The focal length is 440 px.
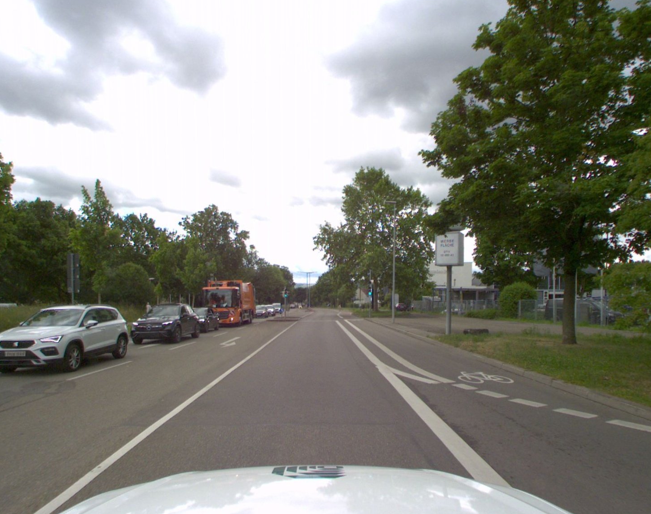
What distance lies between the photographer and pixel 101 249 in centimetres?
2176

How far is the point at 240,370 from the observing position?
9474 mm

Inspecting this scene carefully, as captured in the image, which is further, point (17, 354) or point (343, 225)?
point (343, 225)

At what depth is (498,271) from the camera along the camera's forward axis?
39406 mm

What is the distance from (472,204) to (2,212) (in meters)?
15.3

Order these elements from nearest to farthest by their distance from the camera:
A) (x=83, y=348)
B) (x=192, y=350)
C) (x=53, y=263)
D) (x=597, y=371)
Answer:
(x=597, y=371) < (x=83, y=348) < (x=192, y=350) < (x=53, y=263)

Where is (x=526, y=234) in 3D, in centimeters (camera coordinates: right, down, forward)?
(501, -51, 1143)

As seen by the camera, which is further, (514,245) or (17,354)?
(514,245)

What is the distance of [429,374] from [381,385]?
1.65m

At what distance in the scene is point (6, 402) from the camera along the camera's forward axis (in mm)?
6428

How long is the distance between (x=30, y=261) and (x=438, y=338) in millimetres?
28061

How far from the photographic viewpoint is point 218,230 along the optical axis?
231 ft

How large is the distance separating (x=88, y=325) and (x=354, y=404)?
7.86 meters

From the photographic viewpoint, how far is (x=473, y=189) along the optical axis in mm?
11399

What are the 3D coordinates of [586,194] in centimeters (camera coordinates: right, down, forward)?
(546, -124, 970)

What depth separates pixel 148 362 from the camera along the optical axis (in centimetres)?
1104

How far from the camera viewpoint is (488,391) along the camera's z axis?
23.7ft

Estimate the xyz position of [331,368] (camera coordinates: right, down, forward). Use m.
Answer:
(0.09, 2.51, 9.66)

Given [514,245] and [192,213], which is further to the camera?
[192,213]

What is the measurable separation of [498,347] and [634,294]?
4.97 m

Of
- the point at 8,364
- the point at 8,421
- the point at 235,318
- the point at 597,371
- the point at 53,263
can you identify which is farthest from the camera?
the point at 53,263

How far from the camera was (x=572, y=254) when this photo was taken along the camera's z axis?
11981mm

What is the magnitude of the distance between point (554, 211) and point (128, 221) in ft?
178
